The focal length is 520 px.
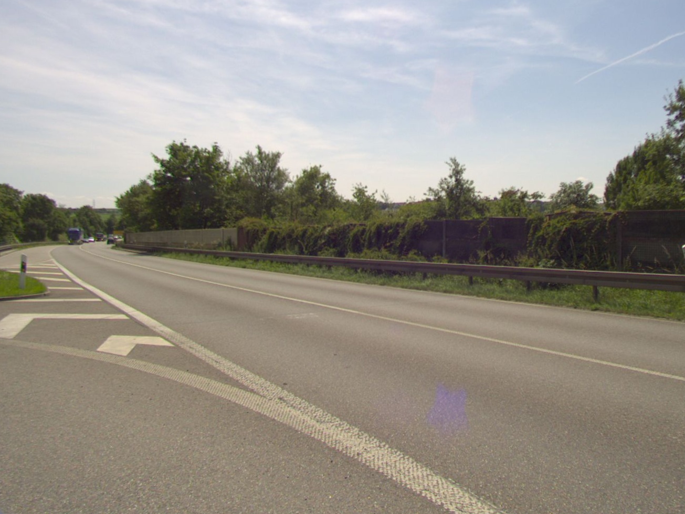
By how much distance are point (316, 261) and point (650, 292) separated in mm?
13331

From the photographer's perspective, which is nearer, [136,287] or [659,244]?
[659,244]

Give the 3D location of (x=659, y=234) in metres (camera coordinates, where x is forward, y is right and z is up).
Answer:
(10.86, 6.90, 0.46)

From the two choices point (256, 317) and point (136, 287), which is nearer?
point (256, 317)

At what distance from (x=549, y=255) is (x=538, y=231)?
0.89m

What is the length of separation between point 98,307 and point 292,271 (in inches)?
441

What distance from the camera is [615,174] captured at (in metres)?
38.7

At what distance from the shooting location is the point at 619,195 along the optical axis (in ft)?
125

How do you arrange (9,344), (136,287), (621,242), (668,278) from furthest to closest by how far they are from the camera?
1. (136,287)
2. (621,242)
3. (668,278)
4. (9,344)

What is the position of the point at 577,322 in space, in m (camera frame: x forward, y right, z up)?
(9.00, 4.16, -1.12)

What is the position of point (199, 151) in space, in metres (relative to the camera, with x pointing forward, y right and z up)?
(53.31, -14.20, 10.22)

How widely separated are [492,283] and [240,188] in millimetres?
46090

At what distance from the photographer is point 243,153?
50219 millimetres

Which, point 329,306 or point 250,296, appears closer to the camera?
point 329,306

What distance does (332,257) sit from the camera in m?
21.8

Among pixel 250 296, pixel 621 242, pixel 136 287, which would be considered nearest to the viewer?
pixel 621 242

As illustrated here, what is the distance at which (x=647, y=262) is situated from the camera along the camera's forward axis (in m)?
11.1

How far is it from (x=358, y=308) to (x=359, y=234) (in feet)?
31.3

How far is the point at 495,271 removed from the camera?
42.9ft

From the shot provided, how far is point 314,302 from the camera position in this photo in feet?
41.1

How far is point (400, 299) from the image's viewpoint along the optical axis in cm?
1298

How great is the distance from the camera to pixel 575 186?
43.4 meters

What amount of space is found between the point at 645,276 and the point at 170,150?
166ft
